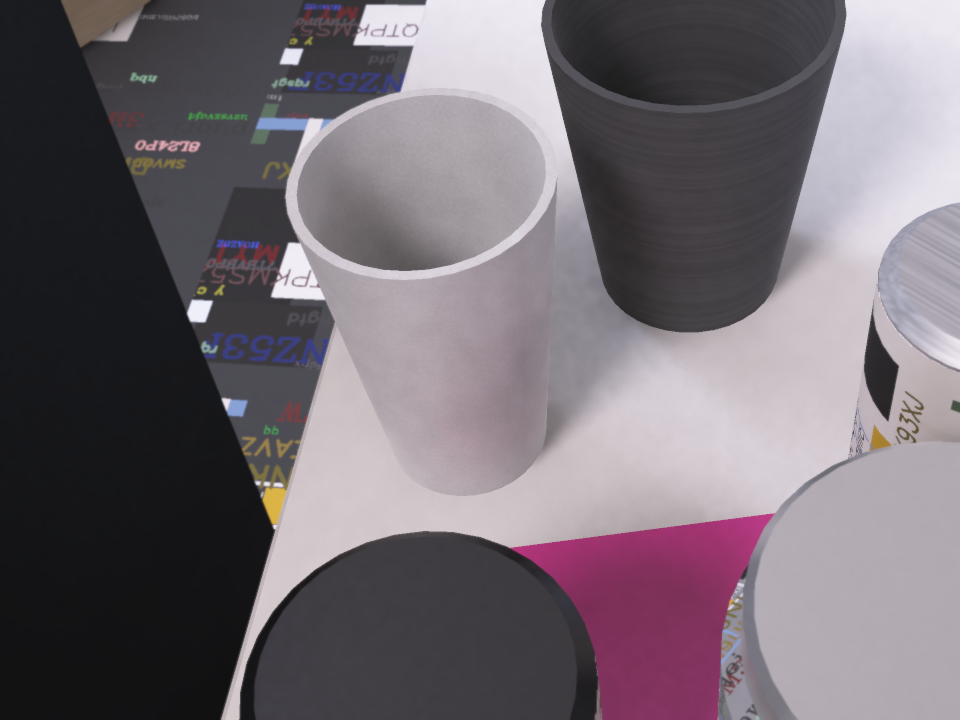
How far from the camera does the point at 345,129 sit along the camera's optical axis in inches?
15.68

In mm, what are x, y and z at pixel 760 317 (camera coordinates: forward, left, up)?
(484, -95, 14)

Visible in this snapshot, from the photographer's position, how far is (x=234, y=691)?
0.416 meters

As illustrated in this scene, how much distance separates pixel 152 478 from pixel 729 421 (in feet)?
1.486

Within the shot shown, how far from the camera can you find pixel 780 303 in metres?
0.487

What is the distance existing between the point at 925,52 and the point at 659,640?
279mm

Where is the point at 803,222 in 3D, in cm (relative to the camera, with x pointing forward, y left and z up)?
(50.9, -11.5, 4.9)

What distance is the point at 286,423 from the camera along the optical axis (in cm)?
127.0

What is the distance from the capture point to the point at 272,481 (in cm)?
123.1

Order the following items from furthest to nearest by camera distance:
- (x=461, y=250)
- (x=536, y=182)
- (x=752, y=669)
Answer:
(x=461, y=250) > (x=536, y=182) > (x=752, y=669)

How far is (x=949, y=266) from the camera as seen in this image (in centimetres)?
31.2

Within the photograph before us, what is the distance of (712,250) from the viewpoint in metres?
0.444

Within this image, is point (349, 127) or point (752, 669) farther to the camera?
point (349, 127)

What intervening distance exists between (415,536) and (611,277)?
191 millimetres

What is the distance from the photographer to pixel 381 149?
41.0cm

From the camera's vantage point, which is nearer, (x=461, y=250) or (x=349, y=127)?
(x=349, y=127)

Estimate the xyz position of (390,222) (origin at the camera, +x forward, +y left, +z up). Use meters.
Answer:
(0.427, 0.027, 0.041)

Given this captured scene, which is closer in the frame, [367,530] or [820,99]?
[820,99]

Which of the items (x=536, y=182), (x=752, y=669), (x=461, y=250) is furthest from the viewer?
(x=461, y=250)

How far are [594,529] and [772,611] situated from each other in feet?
0.607

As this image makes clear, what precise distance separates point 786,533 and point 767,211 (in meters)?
0.193

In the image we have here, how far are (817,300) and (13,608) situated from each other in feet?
1.325

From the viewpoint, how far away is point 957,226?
319 mm
